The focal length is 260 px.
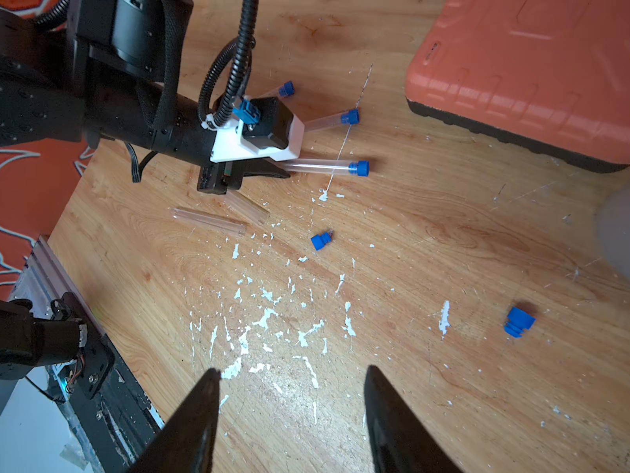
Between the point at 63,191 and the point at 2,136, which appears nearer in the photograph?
the point at 2,136

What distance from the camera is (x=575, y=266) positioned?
0.24 metres

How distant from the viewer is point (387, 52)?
1.124ft

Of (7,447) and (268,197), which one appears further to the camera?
(7,447)

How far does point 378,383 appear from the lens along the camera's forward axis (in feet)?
0.29

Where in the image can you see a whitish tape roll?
[627, 229]

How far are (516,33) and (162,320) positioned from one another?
0.51 m

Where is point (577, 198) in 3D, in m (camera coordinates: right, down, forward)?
(0.224, -0.030, 0.246)

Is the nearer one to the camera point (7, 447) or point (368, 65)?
point (368, 65)

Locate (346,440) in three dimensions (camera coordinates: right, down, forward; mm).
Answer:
(29, 185, 265)

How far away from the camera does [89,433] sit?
382mm

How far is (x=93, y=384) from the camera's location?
0.39 metres

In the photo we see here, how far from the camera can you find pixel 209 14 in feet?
1.67

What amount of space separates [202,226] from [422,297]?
0.31 m

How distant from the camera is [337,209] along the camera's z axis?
1.051 ft

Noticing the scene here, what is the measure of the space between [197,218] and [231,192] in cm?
6.7

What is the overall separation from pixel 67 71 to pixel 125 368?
389 mm

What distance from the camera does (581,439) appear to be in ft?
0.70
